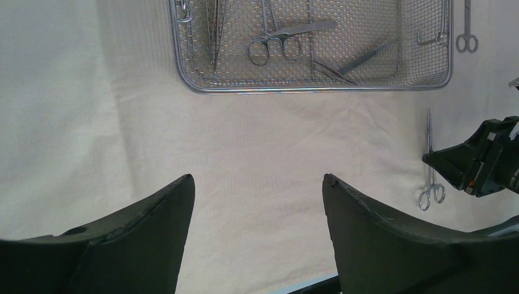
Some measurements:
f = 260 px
> Does the cloth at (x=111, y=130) lie left or right of the jaws?
left
> does the tool need to go right to center on the scissors at (x=435, y=188)
Reply YES or NO.
YES
> Looking down the gripper's axis, how far ahead of the tips is the cloth (cm)?
10.5 cm
